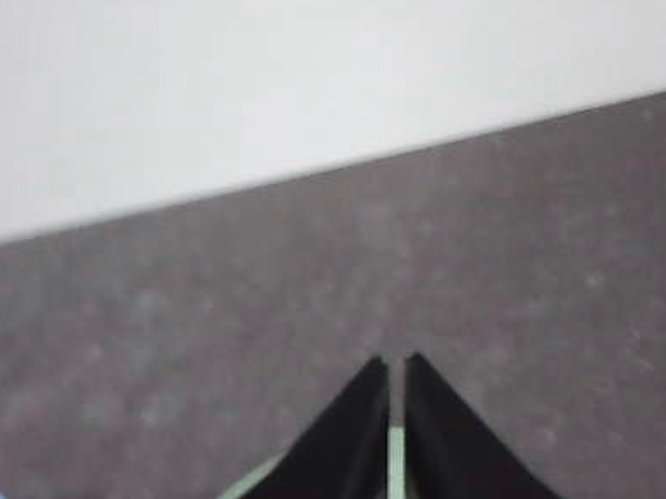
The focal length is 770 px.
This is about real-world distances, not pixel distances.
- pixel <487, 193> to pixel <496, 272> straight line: 4.7 in
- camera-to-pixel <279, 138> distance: 32.2 in
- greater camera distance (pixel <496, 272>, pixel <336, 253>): Pixel <336, 253>
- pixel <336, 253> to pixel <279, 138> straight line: 7.7 in
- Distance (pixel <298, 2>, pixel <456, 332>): 14.6 in
